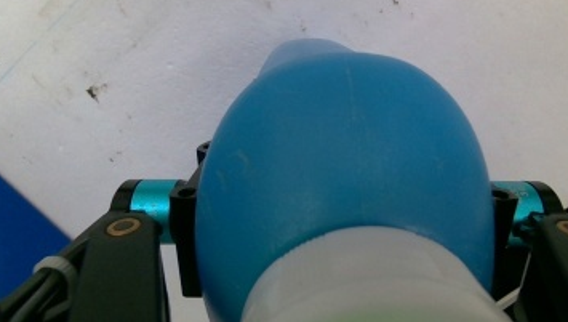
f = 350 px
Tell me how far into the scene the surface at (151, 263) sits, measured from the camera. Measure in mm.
65 millimeters or so.
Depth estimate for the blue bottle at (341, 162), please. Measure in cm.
6.8 centimeters or so.
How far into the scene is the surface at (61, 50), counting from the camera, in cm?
The surface at (61, 50) sits about 20.6 centimeters away.
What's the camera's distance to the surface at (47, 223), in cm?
Depth: 23.6 centimeters.
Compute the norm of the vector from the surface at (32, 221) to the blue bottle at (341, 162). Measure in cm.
About 23.9 centimeters, straight-line.
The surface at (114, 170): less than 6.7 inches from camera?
No.
